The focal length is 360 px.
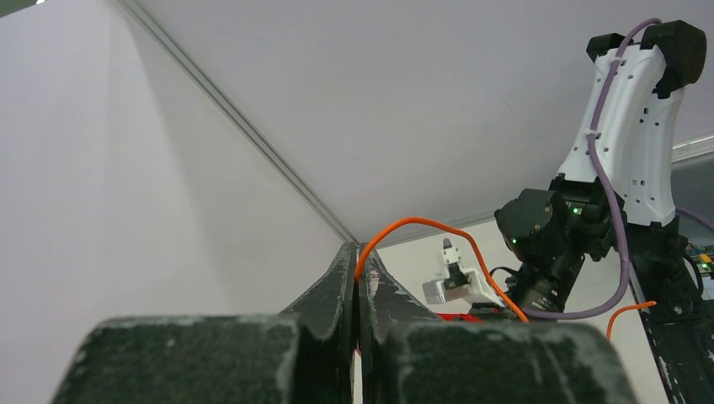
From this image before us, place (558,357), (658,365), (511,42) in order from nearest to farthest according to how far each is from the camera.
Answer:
(558,357)
(658,365)
(511,42)

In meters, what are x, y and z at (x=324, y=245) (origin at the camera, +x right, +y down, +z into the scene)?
(-0.119, 0.131, 1.131)

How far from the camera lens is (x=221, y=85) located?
92.9 cm

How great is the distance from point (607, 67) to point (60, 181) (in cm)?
85.6

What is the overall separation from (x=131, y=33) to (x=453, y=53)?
0.71 meters

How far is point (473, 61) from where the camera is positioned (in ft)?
2.47

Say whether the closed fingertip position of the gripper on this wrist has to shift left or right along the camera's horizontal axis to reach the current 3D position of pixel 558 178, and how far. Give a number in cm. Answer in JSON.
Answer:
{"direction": "right", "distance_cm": 24.1}

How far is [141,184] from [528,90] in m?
0.83

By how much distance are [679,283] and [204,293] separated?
0.88 metres

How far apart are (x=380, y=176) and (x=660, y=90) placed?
65.0 cm

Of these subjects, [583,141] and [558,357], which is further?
[583,141]

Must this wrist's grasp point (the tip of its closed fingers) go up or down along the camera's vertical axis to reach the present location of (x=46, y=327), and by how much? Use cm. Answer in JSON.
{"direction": "down", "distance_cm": 17.4}

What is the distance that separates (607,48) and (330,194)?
2.594 feet

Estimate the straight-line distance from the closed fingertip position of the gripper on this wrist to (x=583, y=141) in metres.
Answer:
0.41

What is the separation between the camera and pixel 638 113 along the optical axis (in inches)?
17.09

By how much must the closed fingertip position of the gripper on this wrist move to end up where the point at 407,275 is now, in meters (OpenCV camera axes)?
(0.123, 0.176, 0.826)

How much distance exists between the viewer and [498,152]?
88.6 cm

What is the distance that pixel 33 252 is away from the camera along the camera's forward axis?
0.57m

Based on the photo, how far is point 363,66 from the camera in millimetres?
810

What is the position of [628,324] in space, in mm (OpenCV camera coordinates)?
(445, 203, 602)

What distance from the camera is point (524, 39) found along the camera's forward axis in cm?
70.1

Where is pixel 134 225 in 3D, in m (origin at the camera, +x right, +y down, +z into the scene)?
(-0.443, 0.043, 0.700)

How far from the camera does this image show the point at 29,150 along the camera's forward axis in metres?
0.60

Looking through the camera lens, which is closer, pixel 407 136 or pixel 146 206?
pixel 146 206

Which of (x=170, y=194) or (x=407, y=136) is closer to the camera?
(x=170, y=194)

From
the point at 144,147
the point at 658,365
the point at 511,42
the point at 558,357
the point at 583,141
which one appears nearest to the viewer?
the point at 558,357

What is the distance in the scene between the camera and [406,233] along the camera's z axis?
111.3 centimetres
